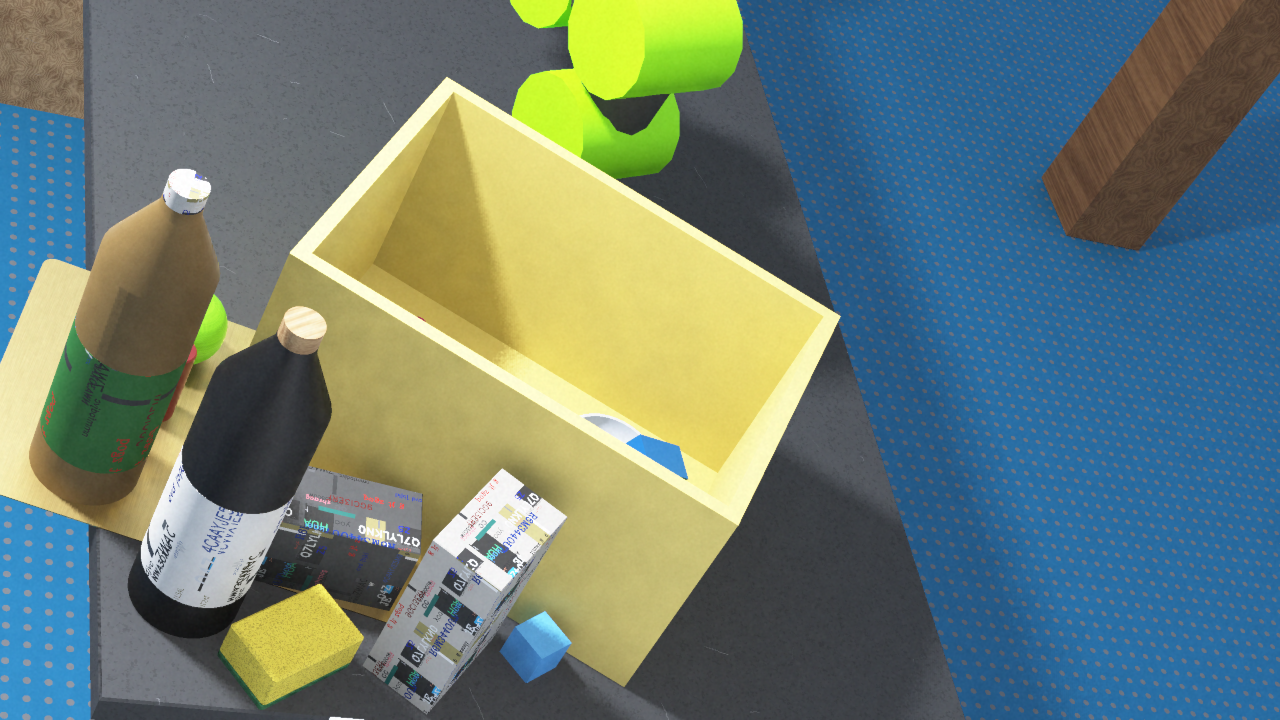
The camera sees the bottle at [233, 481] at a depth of 5 ft.
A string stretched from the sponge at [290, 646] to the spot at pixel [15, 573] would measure 4 ft.
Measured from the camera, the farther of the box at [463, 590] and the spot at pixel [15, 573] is the spot at pixel [15, 573].
